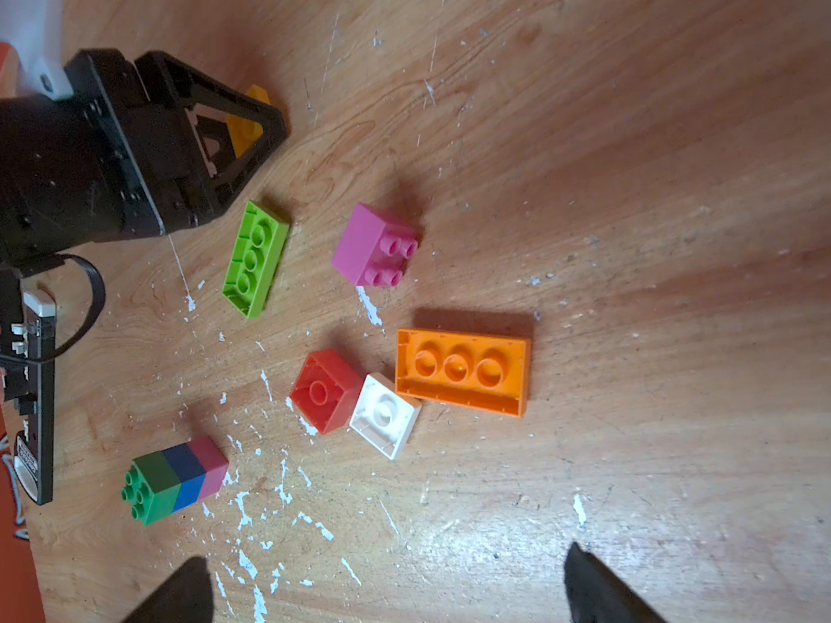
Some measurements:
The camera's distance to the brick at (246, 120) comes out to twenty-four centimetres.
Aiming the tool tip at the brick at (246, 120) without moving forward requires nine centimetres to the left and nine centimetres up.
